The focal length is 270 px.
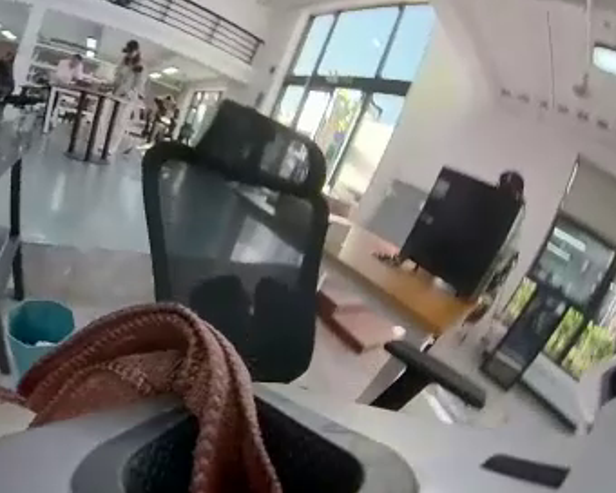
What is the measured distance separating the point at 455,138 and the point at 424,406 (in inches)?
126.73

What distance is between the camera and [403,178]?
3.871 m

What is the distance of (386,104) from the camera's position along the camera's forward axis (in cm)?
441.5

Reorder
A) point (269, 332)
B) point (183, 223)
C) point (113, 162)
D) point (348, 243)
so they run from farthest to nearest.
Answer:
point (113, 162)
point (348, 243)
point (269, 332)
point (183, 223)

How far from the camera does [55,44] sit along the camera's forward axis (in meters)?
3.146

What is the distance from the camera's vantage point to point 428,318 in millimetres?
700

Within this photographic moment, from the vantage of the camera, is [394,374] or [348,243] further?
[348,243]

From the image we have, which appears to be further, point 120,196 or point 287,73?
point 287,73

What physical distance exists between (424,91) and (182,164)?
14.107 ft

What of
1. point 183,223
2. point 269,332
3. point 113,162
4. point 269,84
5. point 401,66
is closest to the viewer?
point 183,223

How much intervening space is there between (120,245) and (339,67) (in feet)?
17.937

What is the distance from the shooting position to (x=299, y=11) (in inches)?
206.05

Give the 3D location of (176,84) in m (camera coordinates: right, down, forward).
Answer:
(-2.975, -4.035, 5.557)

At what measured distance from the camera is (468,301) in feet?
3.802

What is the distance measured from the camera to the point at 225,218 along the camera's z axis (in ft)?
1.865

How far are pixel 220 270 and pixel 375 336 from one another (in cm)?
170.3

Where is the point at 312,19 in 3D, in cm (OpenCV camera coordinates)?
(39.3, -519.4, 538.8)

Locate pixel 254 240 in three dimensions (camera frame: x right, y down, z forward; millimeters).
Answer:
(-122, -15, 625)

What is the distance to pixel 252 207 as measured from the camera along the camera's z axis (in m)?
0.630

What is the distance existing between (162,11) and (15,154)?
6112mm

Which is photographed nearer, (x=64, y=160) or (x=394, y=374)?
(x=394, y=374)

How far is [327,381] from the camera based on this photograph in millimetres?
1453

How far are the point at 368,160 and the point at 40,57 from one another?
6.592 m
